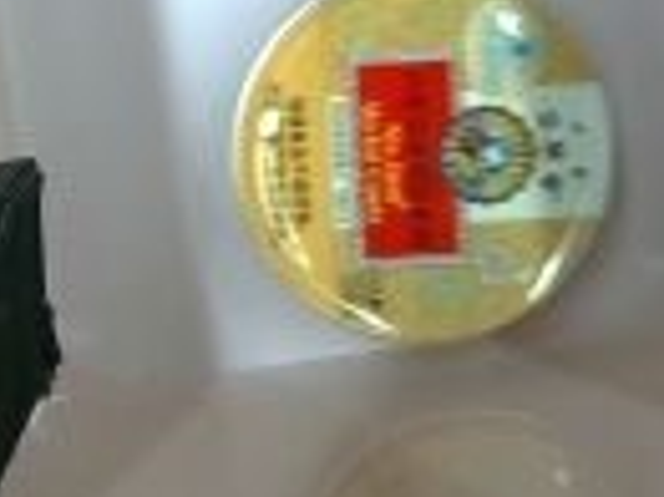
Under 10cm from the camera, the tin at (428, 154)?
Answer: No.
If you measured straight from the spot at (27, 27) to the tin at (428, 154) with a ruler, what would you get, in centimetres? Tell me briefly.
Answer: Around 8.6cm.
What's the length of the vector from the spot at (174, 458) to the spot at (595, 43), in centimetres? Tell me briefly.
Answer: 11.6cm or so.
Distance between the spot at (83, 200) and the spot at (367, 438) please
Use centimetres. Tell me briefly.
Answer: Roughly 7.7cm in a straight line.
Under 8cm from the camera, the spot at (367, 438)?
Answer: No.
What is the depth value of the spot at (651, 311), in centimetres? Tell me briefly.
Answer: About 23.3cm.
